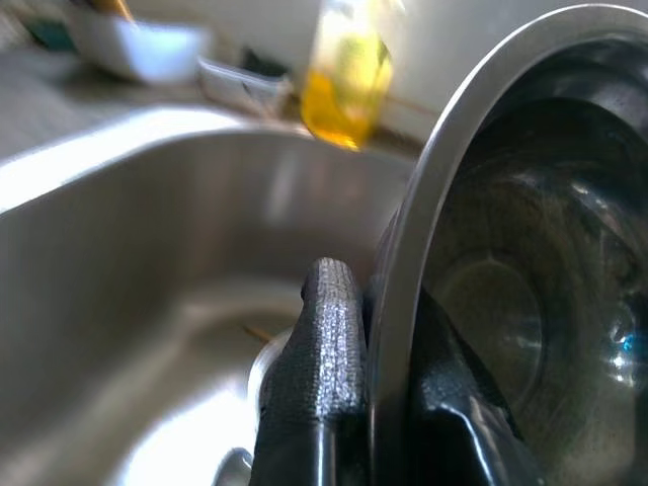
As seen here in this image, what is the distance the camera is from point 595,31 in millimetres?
90

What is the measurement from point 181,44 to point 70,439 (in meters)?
0.327

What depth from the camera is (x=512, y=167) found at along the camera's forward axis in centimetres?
13.3

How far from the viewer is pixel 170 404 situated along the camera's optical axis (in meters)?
0.350

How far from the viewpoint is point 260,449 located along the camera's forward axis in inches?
2.22

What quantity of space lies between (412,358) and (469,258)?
0.253 ft

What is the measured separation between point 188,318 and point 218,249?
0.252 feet

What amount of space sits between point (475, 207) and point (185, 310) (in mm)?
338

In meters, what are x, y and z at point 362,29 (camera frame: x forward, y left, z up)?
(0.333, -0.030, 0.169)

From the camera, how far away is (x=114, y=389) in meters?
0.332

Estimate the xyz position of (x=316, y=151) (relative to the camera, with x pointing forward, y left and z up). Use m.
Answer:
(0.382, 0.009, 0.079)

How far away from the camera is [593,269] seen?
0.148 metres

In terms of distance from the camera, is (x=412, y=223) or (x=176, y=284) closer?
(x=412, y=223)

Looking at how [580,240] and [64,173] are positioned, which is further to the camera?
[64,173]

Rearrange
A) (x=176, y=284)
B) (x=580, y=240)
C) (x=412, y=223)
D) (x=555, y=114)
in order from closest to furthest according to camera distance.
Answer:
1. (x=412, y=223)
2. (x=555, y=114)
3. (x=580, y=240)
4. (x=176, y=284)

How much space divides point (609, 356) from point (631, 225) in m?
0.048

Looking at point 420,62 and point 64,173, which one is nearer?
point 64,173

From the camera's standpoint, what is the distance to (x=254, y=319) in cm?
42.7

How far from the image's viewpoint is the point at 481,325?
136 millimetres

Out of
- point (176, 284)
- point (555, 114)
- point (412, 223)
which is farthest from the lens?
point (176, 284)

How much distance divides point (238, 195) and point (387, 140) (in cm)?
15.8

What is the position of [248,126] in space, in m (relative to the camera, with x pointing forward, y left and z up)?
(0.359, 0.068, 0.097)

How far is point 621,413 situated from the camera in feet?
0.474
